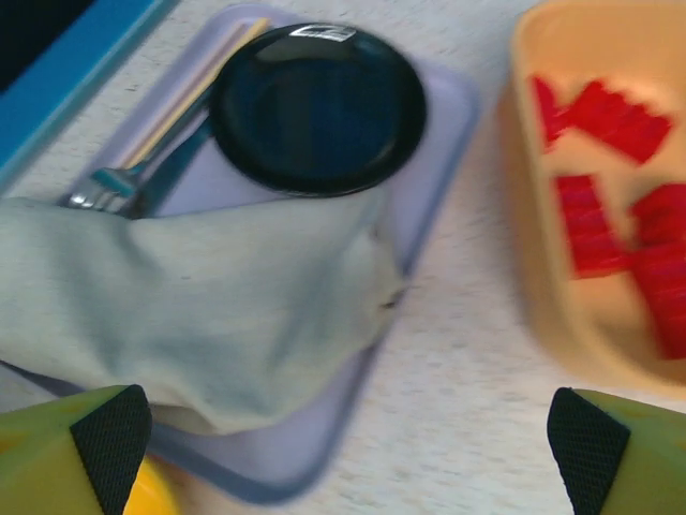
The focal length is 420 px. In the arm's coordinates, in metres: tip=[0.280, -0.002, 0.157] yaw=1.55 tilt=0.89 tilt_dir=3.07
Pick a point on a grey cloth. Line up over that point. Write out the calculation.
Grey cloth: at (232, 311)
Where the gripper would land: (332, 426)
Error right in the image ≈ -0.057 m
Error up in the image ≈ 0.057 m
Image right, in the arm's axes = (cos(yaw), sin(yaw)) = (cos(1.55), sin(1.55)) = (0.021, 1.000)
Image up, in the arm's axes = (-sin(yaw), cos(yaw)) = (-1.000, 0.021)
Move = error right × image right + error up × image up = -0.057 × (0.021, 1.000) + 0.057 × (-1.000, 0.021) = (-0.058, -0.056) m
New position = tip + move = (0.280, -0.002) + (-0.058, -0.056) = (0.222, -0.058) m
Distance to move = √((-0.058)² + (-0.056)²) = 0.081 m
Lined up already (within 0.02 m)? 0.081 ≥ 0.02, so no
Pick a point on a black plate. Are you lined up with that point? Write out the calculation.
Black plate: at (317, 106)
Where the gripper would land: (332, 426)
Error right in the image ≈ -0.015 m
Error up in the image ≈ 0.207 m
Image right, in the arm's axes = (cos(yaw), sin(yaw)) = (cos(1.55), sin(1.55)) = (0.021, 1.000)
Image up, in the arm's axes = (-sin(yaw), cos(yaw)) = (-1.000, 0.021)
Move = error right × image right + error up × image up = -0.015 × (0.021, 1.000) + 0.207 × (-1.000, 0.021) = (-0.207, -0.011) m
New position = tip + move = (0.280, -0.002) + (-0.207, -0.011) = (0.073, -0.013) m
Distance to move = √((-0.207)² + (-0.011)²) = 0.207 m
Lined up (within 0.02 m)? 0.207 ≥ 0.02, so no
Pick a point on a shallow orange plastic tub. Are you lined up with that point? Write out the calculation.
Shallow orange plastic tub: at (553, 53)
Where the gripper would land: (332, 426)
Error right in the image ≈ 0.149 m
Error up in the image ≈ 0.242 m
Image right, in the arm's axes = (cos(yaw), sin(yaw)) = (cos(1.55), sin(1.55)) = (0.021, 1.000)
Image up, in the arm's axes = (-sin(yaw), cos(yaw)) = (-1.000, 0.021)
Move = error right × image right + error up × image up = 0.149 × (0.021, 1.000) + 0.242 × (-1.000, 0.021) = (-0.239, 0.154) m
New position = tip + move = (0.280, -0.002) + (-0.239, 0.154) = (0.041, 0.152) m
Distance to move = √((-0.239)² + 0.154²) = 0.284 m
Lined up (within 0.02 m)? 0.284 ≥ 0.02, so no
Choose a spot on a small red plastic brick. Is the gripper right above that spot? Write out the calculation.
Small red plastic brick: at (604, 113)
Where the gripper would land: (332, 426)
Error right in the image ≈ 0.179 m
Error up in the image ≈ 0.198 m
Image right, in the arm's axes = (cos(yaw), sin(yaw)) = (cos(1.55), sin(1.55)) = (0.021, 1.000)
Image up, in the arm's axes = (-sin(yaw), cos(yaw)) = (-1.000, 0.021)
Move = error right × image right + error up × image up = 0.179 × (0.021, 1.000) + 0.198 × (-1.000, 0.021) = (-0.194, 0.183) m
New position = tip + move = (0.280, -0.002) + (-0.194, 0.183) = (0.086, 0.181) m
Distance to move = √((-0.194)² + 0.183²) = 0.267 m
Lined up (within 0.02 m)? 0.267 ≥ 0.02, so no
